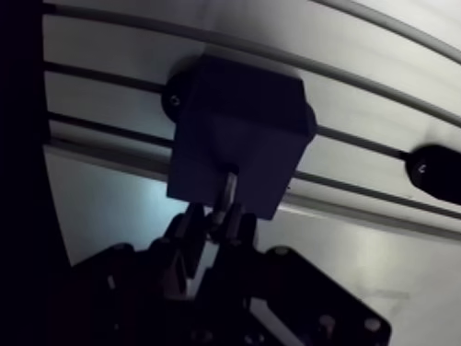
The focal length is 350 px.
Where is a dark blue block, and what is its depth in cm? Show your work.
Position in the image: (239, 109)
Endpoints: (177, 123), (303, 152)
Span in the image = sqrt((303 - 177)**2 + (152 - 123)**2) = 129 px
Physical span ~ 7.4 cm
Distance from the camera = focal length * physical span / span in the image = 350 * 7.4 / 129 = 20.1 cm
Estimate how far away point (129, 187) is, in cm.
30.4
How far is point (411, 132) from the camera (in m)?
0.275
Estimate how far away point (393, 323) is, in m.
0.503
